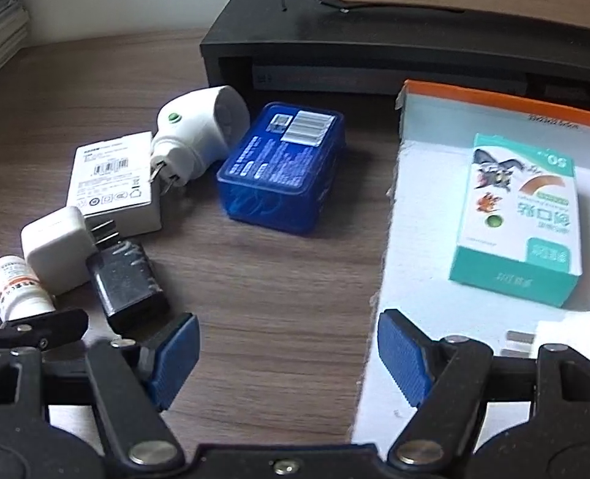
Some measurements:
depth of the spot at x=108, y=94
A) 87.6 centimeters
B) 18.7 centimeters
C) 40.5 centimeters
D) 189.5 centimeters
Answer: C
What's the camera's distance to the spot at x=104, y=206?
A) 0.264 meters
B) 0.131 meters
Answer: A
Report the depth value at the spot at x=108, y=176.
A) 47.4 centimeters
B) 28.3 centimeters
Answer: B
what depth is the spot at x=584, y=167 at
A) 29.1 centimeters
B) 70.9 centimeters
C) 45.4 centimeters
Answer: A
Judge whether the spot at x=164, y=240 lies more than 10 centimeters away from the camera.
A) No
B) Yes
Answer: B
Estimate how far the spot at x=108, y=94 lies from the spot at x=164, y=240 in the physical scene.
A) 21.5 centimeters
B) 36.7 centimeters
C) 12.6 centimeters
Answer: A
